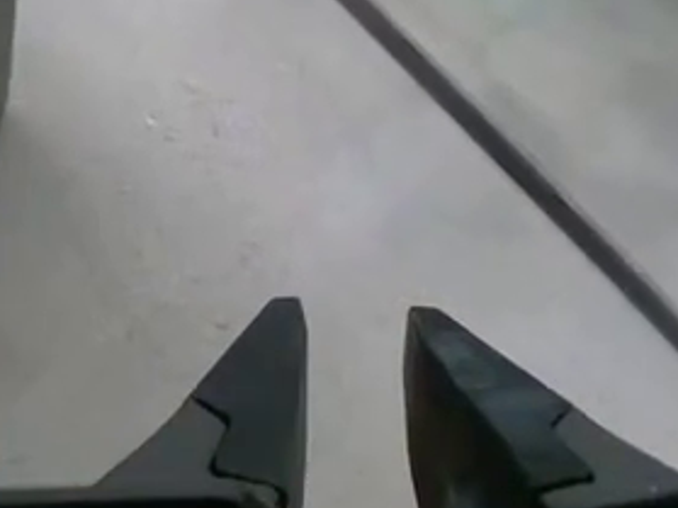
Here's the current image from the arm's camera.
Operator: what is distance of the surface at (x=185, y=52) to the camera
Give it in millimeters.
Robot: Roughly 1468 millimeters from the viewpoint.
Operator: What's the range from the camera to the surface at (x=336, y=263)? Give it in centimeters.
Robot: It's about 138.9 centimeters away.
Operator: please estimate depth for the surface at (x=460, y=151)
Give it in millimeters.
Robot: 1643 millimeters, roughly.
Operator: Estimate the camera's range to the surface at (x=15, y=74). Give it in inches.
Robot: Approximately 50.9 inches.
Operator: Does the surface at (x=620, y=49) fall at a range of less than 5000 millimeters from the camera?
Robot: Yes
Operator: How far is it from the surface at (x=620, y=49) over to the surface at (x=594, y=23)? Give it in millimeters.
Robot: Somewhere around 97 millimeters.
